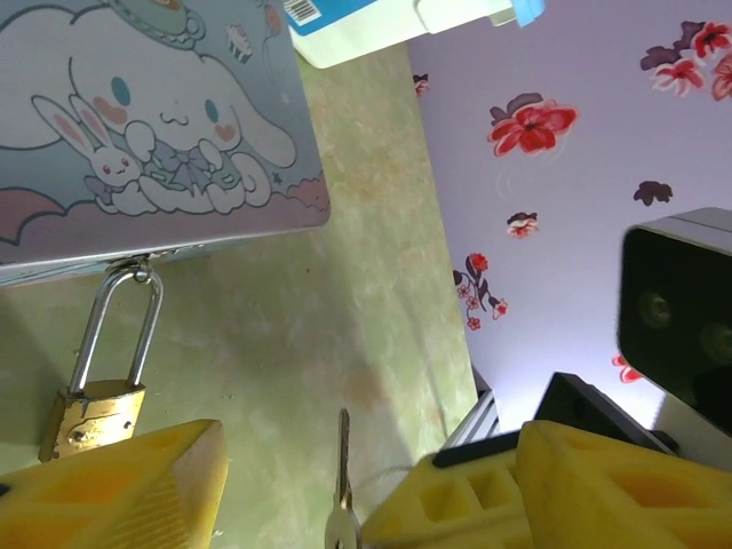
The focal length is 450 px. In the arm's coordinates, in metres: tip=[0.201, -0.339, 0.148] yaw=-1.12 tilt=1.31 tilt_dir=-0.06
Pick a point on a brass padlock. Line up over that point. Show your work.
Brass padlock: at (95, 414)
Spot straight below the gripper: (48, 441)
Error right in the image: about 0.008 m
Error up in the image: about 0.010 m
Image right, in the arm's axes = (cos(yaw), sin(yaw)) = (cos(-1.12), sin(-1.12)) = (0.436, -0.900)
Image up, in the arm's axes = (-sin(yaw), cos(yaw)) = (0.900, 0.436)
Move = error right * image right + error up * image up = 0.008 * (0.436, -0.900) + 0.010 * (0.900, 0.436) = (0.012, -0.003) m
Goal = tip + move = (0.201, -0.339) + (0.012, -0.003) = (0.213, -0.342) m
Length of the move = sqrt(0.012^2 + (-0.003)^2) = 0.012 m
Lined up before the move (within 0.02 m)? 0.012 < 0.02, so yes
